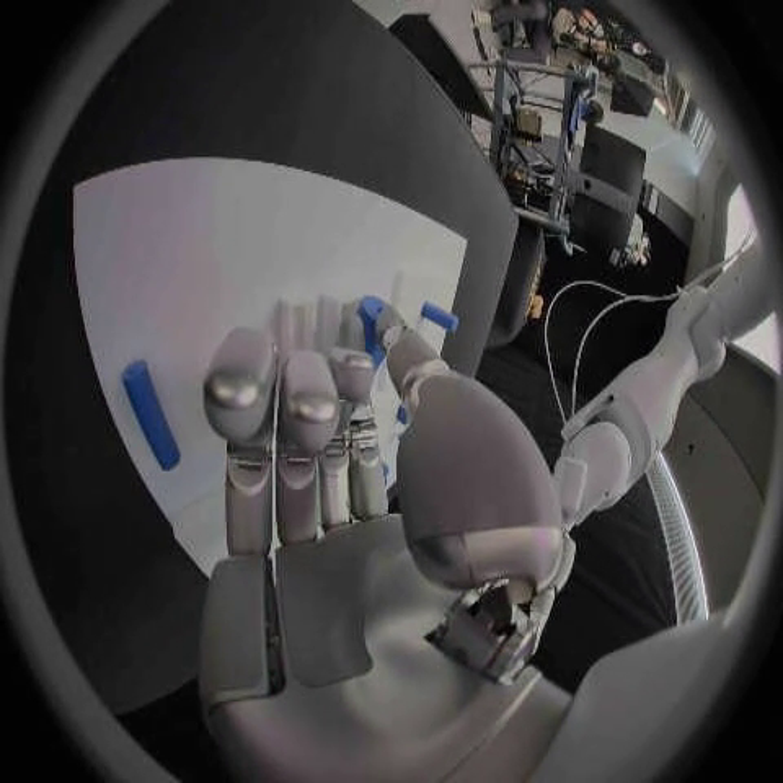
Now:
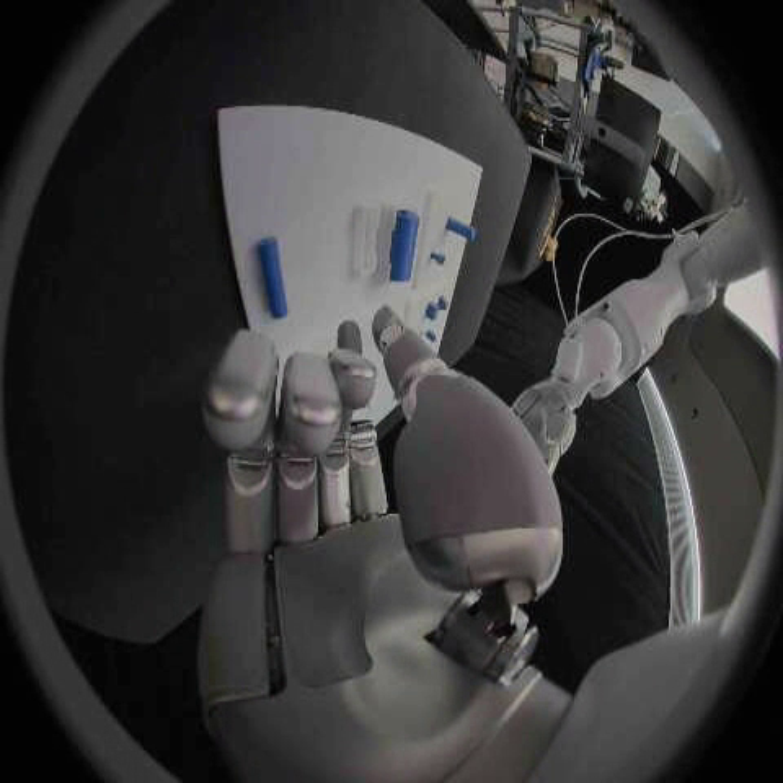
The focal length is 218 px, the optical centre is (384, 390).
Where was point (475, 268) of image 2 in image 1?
[460, 350]
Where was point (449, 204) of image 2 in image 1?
[426, 287]
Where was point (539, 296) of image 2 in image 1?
[526, 350]
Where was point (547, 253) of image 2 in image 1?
[533, 311]
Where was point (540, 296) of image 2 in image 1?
[527, 350]
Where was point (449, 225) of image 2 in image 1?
[425, 312]
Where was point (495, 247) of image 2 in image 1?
[481, 322]
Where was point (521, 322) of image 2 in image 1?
[509, 384]
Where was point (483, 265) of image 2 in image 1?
[469, 343]
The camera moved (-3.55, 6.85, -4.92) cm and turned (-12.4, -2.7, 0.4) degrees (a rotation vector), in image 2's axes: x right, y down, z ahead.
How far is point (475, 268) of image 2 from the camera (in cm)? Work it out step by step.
In image 1: (460, 350)
Lens distortion: too large to triangulate
Estimated depth ≈ 46.2 cm
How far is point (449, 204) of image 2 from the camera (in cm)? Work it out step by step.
In image 1: (426, 287)
Lens distortion: too large to triangulate
Estimated depth ≈ 26.1 cm
